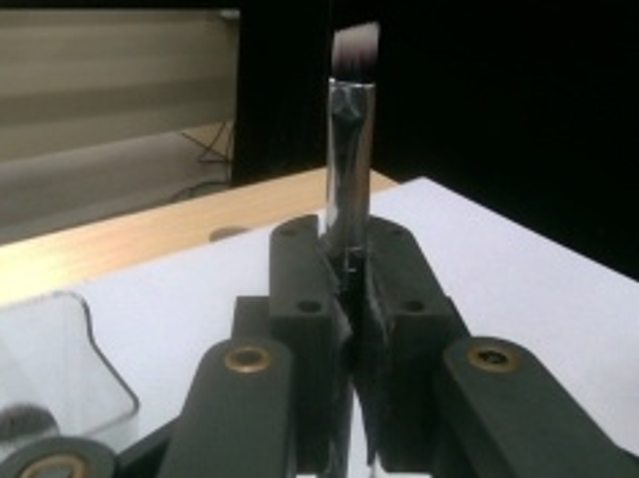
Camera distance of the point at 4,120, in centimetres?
136.6 cm.

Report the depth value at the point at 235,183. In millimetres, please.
1525 mm.

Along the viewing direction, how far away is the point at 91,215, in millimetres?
1743 mm.

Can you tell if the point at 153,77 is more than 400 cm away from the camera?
Nope.

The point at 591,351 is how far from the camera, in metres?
0.438 m.

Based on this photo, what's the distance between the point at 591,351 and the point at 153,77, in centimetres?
146.8 cm.

